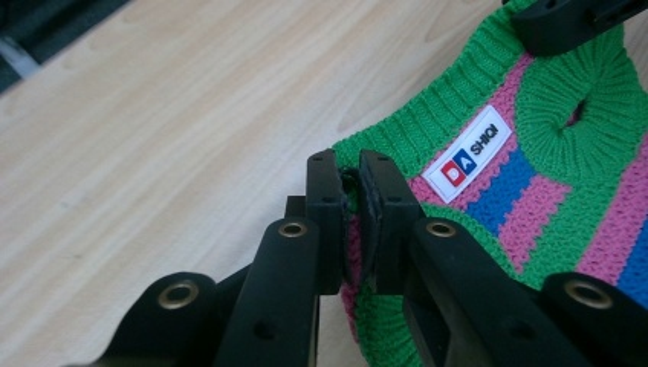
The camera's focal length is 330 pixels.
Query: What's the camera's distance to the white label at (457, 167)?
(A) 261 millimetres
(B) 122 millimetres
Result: (B) 122 millimetres
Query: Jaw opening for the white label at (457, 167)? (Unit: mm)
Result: 15 millimetres.
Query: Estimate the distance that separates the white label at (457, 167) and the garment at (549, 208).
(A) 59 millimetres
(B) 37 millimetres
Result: (B) 37 millimetres
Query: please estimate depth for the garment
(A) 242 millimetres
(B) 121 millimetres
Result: (B) 121 millimetres
